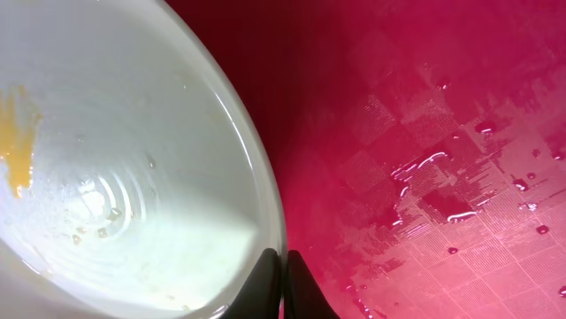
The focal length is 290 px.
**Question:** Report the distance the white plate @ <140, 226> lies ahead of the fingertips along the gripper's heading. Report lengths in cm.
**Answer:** 2.1

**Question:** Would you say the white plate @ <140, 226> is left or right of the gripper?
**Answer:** left

